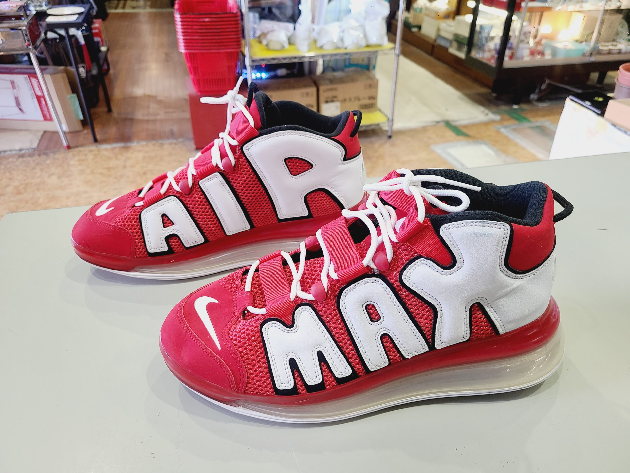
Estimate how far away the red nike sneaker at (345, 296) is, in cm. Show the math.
Opposite edges: (161, 330), (555, 264)
Physical span parallel to the image plane ≈ 28.3 cm
Span in the image = sqrt((555 - 161)^2 + (330 - 264)^2) = 399 px
Focal length ≈ 470 px
Distance from the camera = focal length * physical span / span in the image = 470 * 28.3 / 399 = 33.3 cm
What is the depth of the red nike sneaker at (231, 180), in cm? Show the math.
Opposite edges: (71, 231), (359, 143)
Physical span parallel to the image plane ≈ 30.2 cm
Span in the image = sqrt((359 - 71)^2 + (231 - 143)^2) = 301 px
Distance from the camera = focal length * physical span / span in the image = 470 * 30.2 / 301 = 47.2 cm
